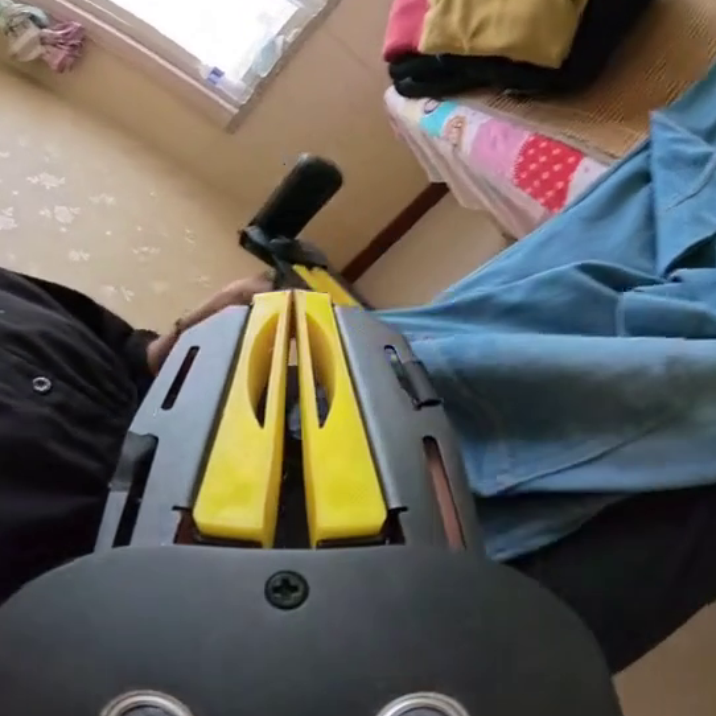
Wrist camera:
<question>Please determine how far apart point (547, 23) and point (498, 99) are. Give it in centimetres.</question>
<answer>24 cm</answer>
<question>Please determine how far apart point (181, 250) and point (349, 38) are. Give it in centimetres.</question>
<answer>104 cm</answer>
<question>Please determine how far apart point (356, 89) and point (131, 132) are. Give it in centimetres.</question>
<answer>96 cm</answer>
<question>Which one is closer to the lens, point (181, 250) or point (498, 99), in this image?</question>
<answer>Point (498, 99)</answer>
<question>What distance is point (131, 132) from the camera at, in centimetres?</question>
<answer>113 cm</answer>
